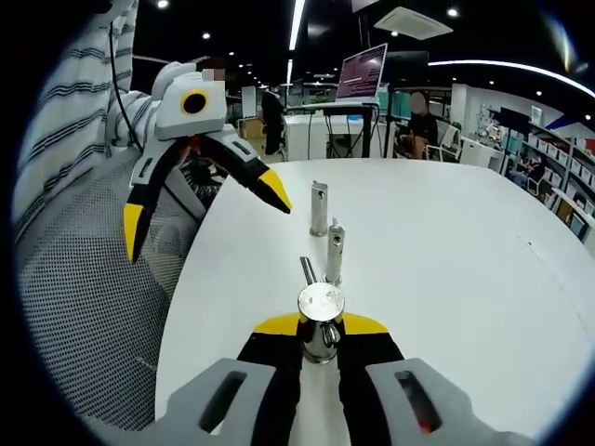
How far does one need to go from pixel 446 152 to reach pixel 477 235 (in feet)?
11.451

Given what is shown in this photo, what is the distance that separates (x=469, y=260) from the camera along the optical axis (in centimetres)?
19.6

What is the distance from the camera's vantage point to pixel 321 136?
1873mm

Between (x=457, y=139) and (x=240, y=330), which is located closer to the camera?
(x=240, y=330)

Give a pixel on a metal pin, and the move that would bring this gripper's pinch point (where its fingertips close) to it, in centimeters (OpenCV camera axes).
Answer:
(321,308), offset (0.1, -2.2, -3.4)

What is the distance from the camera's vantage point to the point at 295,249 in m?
0.230

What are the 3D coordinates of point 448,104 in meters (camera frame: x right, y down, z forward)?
(3.908, -3.496, 3.739)

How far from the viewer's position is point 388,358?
0.064 meters

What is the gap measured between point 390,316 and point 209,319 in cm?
16.3

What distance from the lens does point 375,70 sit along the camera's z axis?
482mm

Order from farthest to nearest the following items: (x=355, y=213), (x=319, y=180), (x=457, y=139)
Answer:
(x=457, y=139)
(x=319, y=180)
(x=355, y=213)

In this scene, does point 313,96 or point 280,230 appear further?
point 313,96

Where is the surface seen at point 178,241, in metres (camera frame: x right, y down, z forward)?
(-0.193, 0.020, 0.239)

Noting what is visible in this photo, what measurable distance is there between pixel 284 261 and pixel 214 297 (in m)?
0.086

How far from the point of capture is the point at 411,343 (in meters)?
0.126

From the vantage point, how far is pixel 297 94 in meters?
4.578

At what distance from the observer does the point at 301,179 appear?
417mm

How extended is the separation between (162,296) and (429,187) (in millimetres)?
537
